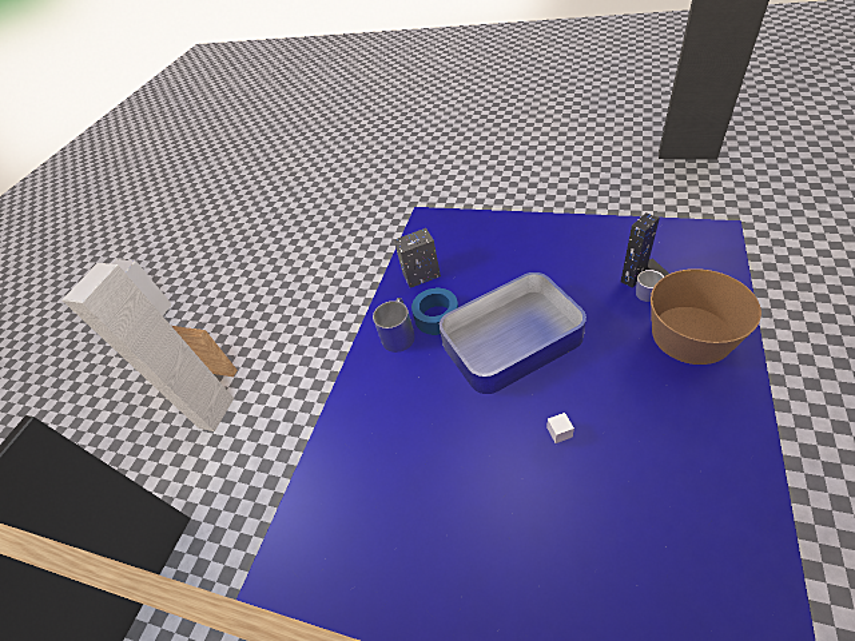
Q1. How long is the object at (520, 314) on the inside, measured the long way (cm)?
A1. 28.0

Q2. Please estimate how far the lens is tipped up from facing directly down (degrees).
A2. 41

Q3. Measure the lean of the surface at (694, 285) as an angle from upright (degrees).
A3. 11

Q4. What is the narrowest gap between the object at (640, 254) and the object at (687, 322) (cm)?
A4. 7.7

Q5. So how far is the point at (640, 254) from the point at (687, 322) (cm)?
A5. 18.6

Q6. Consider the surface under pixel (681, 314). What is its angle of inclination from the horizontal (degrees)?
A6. 1

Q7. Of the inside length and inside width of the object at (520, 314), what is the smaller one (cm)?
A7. 19.1

